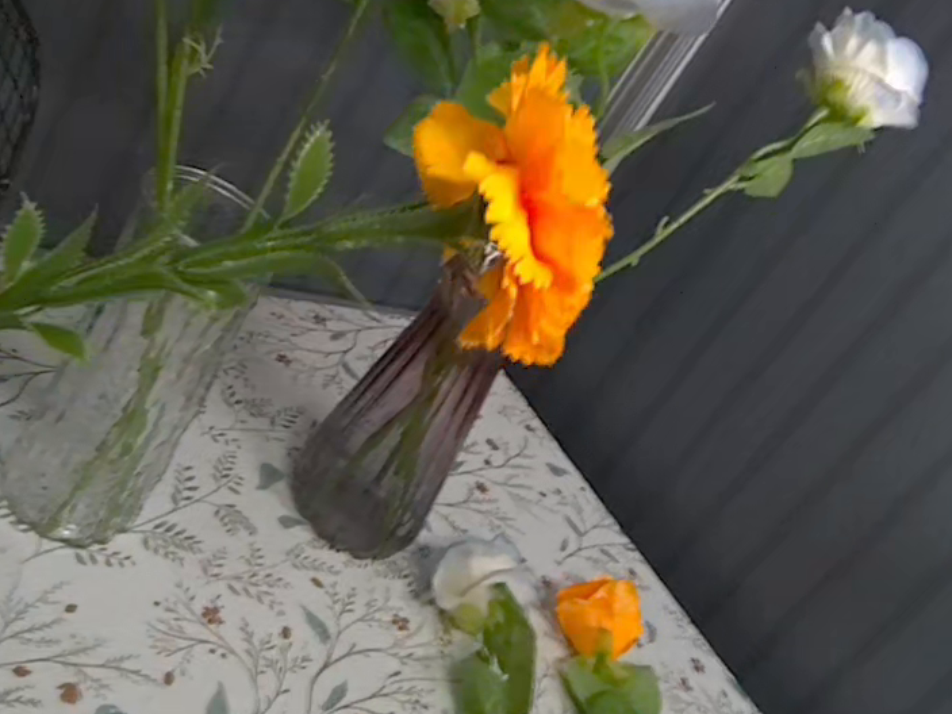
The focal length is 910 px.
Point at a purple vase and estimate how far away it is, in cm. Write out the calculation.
Location: (376, 459)
Edge pixels: (361, 380), (457, 453)
Size in pixels = sqrt((457 - 361)**2 + (453 - 380)**2) = 121 px
Actual size ~ 7.9 cm
Depth = focal length * actual size / size in pixels = 910 * 7.9 / 121 = 59.4 cm
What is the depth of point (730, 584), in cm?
85.4
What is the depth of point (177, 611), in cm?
51.0
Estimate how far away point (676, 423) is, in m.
0.906
